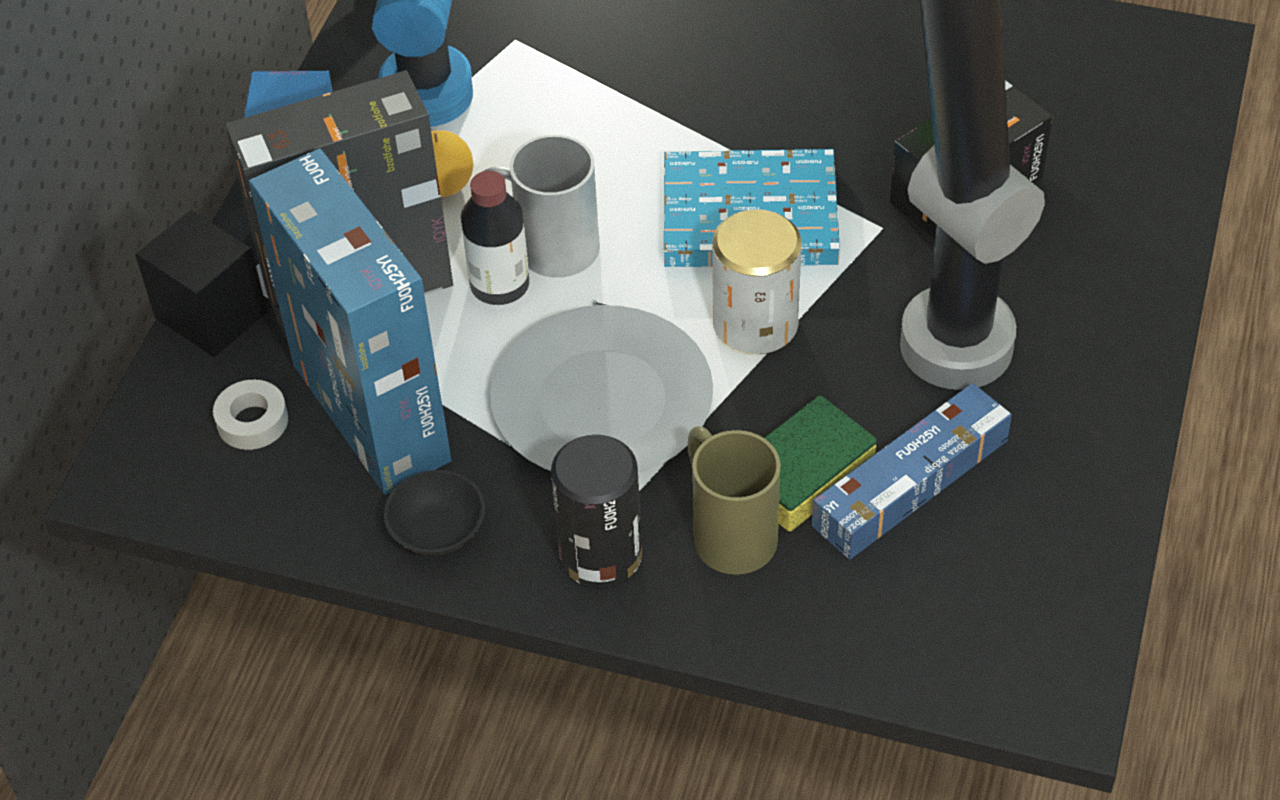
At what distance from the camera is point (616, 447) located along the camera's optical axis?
1.666 m

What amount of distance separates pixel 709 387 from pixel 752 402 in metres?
0.040

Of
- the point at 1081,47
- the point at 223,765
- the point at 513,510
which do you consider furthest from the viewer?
the point at 223,765

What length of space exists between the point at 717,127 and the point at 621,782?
742mm

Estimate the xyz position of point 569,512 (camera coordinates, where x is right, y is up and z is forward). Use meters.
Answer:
(-0.054, -0.085, 1.658)

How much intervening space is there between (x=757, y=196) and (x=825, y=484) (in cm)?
32.8

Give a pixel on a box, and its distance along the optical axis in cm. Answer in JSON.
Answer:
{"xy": [748, 186], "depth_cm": 196.8}

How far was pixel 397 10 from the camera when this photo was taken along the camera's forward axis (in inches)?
76.92

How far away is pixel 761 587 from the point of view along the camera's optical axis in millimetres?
1728

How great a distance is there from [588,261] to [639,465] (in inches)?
9.33

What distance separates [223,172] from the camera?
2.377 meters

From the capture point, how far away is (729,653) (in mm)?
1691

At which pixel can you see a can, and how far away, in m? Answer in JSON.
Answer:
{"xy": [597, 510], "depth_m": 1.645}

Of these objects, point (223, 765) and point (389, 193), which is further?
point (223, 765)

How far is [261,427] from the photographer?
5.969 feet

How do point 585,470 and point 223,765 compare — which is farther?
point 223,765

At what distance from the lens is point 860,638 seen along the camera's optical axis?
169.6 cm

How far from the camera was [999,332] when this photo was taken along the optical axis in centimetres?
183.9

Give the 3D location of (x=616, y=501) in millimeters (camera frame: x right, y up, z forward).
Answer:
(-18, -76, 1643)
